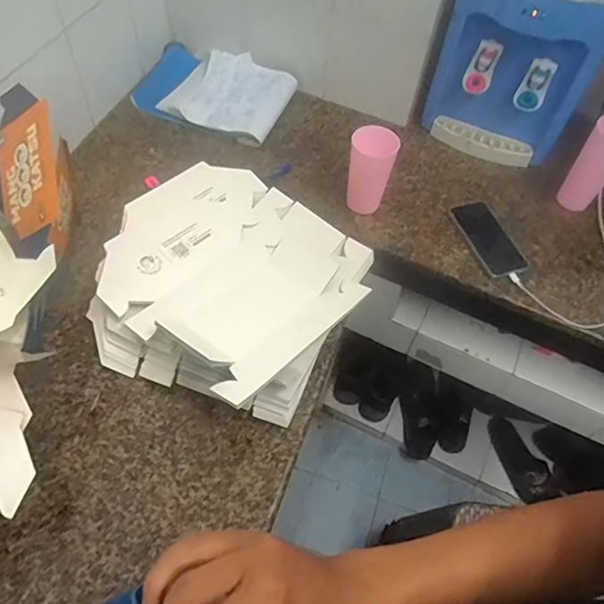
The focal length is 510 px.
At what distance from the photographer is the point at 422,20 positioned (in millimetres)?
1052

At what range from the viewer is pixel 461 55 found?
1.033 m

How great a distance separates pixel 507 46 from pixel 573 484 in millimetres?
1137

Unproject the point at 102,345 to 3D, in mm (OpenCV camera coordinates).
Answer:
(-290, 63, 744)

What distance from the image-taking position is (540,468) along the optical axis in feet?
4.701

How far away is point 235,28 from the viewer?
3.975 feet

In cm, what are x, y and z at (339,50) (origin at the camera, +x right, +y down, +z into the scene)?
(8.1, -55.1, 112.3)

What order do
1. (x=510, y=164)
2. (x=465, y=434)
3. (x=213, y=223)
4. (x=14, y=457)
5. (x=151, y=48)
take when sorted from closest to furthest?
(x=14, y=457) → (x=213, y=223) → (x=510, y=164) → (x=151, y=48) → (x=465, y=434)

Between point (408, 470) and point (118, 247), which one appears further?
point (408, 470)

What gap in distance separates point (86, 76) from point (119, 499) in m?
0.780

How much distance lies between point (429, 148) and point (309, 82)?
36.8 cm

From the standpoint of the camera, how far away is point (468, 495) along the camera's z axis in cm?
150.4

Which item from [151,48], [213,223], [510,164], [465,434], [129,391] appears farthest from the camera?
[465,434]

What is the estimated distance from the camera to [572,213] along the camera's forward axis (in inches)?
37.26

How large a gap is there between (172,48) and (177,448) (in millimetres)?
950

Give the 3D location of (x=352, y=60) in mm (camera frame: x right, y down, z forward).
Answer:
(110, -526, 1116)

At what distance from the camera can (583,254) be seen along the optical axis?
0.907 metres

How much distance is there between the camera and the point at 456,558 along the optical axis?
0.377 metres

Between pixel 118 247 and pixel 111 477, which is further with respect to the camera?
pixel 118 247

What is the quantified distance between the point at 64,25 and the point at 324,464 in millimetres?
1238

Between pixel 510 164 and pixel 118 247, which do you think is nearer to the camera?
pixel 118 247

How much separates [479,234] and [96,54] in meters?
0.801

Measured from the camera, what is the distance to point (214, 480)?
66.3 centimetres
